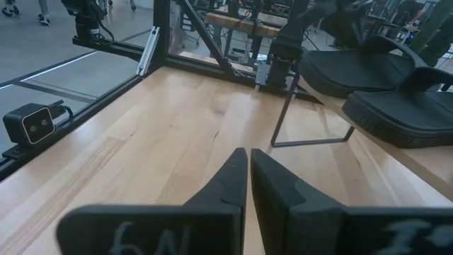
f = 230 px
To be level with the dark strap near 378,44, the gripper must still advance 10.6 inches.
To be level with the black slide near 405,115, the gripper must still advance 4.6 inches.
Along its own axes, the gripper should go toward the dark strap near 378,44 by 8.6 inches right and 2.0 inches up.
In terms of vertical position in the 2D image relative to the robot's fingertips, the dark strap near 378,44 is further up.
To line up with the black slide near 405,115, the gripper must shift right.
